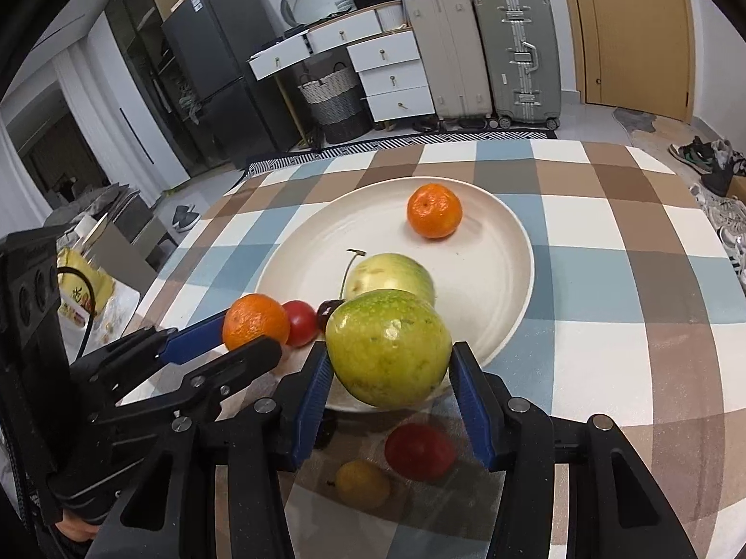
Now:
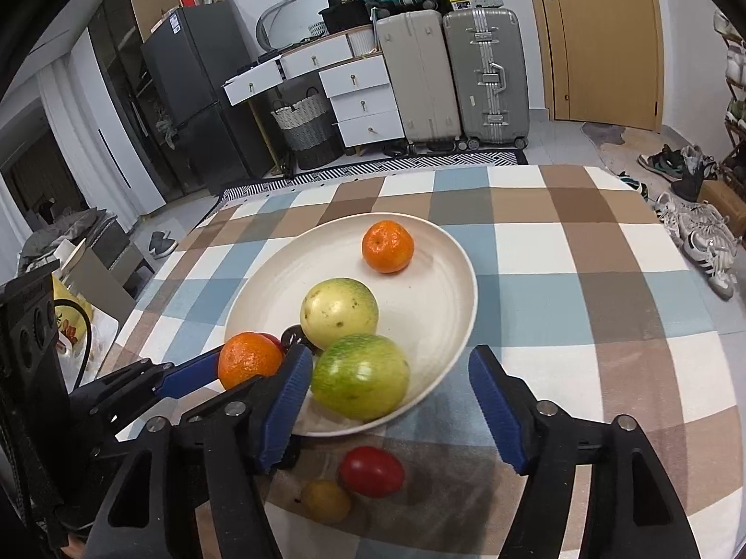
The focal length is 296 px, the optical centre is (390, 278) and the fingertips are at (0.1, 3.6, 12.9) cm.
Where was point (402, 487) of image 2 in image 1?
[449, 468]
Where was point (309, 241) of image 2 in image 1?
[347, 204]
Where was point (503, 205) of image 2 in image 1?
[549, 177]
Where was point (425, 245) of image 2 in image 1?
[473, 211]
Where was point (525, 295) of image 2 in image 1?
[576, 268]
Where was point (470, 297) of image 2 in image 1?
[525, 266]
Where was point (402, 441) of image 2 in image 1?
[450, 418]
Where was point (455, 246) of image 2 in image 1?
[506, 212]
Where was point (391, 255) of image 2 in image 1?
[439, 219]
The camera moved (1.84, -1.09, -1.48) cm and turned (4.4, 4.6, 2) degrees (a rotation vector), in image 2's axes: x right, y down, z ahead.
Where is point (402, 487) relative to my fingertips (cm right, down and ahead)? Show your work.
Same point in image 1: (449, 468)
Lens distortion: too large to triangulate
Depth by eye ≈ 14.7 cm
Right of the camera ≈ 0.7 cm
Down from the camera ≈ 12.8 cm
Offset = (right, down, depth) - fingertips = (0.7, 12.8, 14.7) - (0.1, 3.6, 12.9) = (0.6, 9.2, 1.8) cm
Is that point where the fingertips would close? no
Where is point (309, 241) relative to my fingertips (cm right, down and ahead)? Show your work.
Same point in image 1: (347, 204)
Lens distortion: too large to triangulate
Depth by eye ≈ 30.6 cm
Right of the camera ≈ -8.7 cm
Down from the camera ≈ -3.9 cm
Offset = (right, down, depth) - fingertips = (-8.7, -3.9, 30.6) - (0.1, 3.6, 12.9) = (-8.8, -7.5, 17.7) cm
Is that point where the fingertips would close? no
